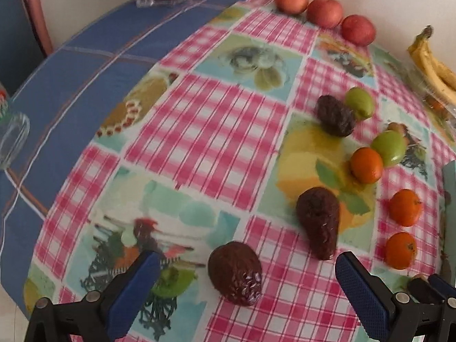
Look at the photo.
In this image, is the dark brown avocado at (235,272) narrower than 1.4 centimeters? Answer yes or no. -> No.
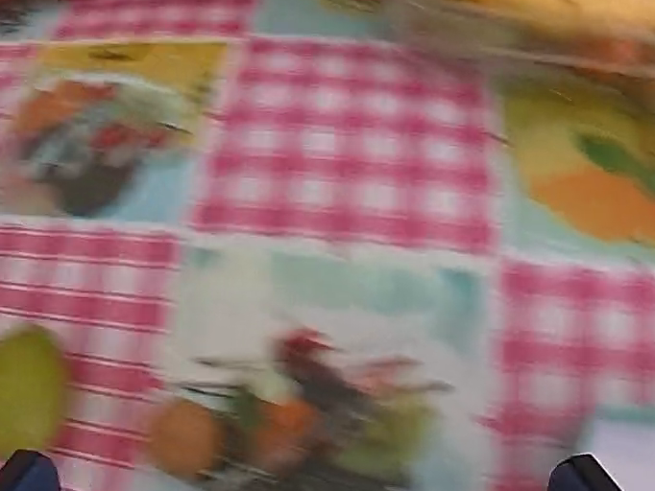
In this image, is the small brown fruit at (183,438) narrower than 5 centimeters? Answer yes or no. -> Yes.
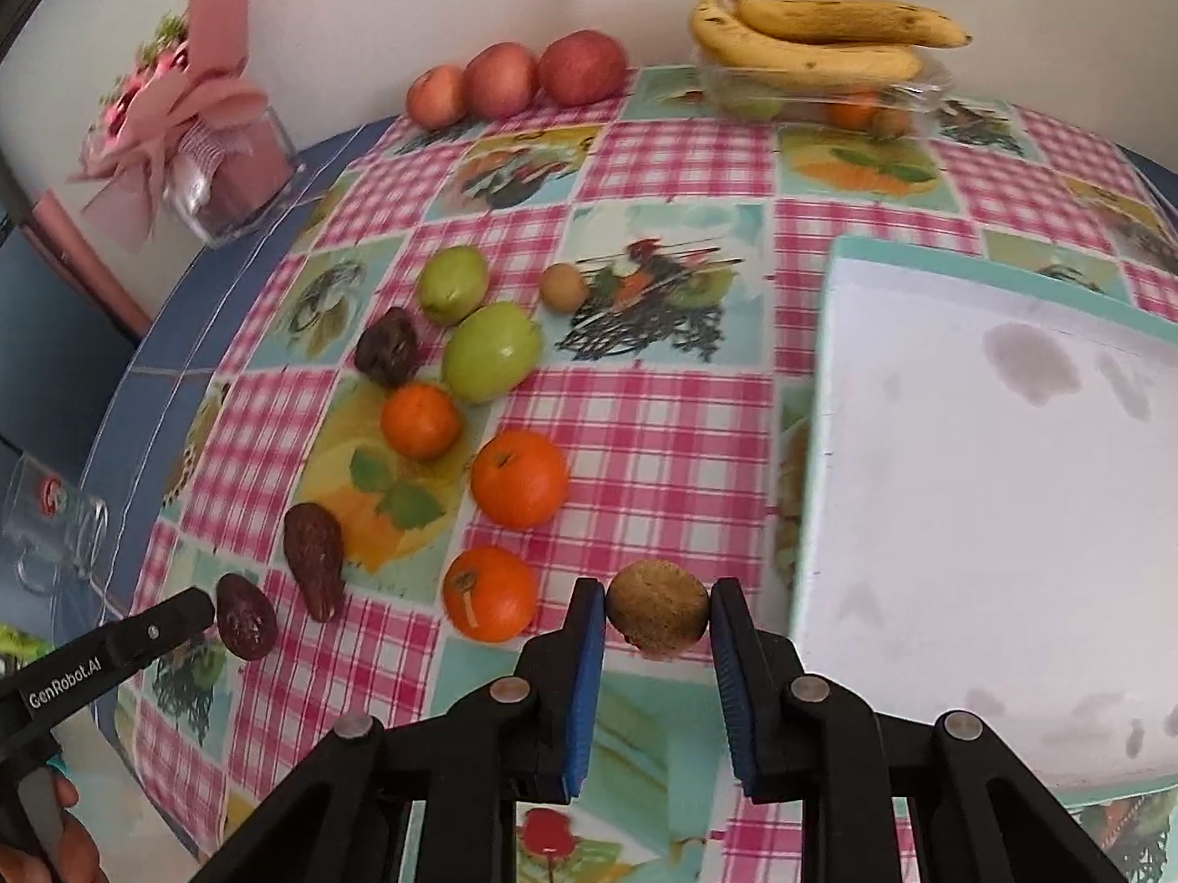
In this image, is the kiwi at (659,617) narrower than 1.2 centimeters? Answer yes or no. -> No.
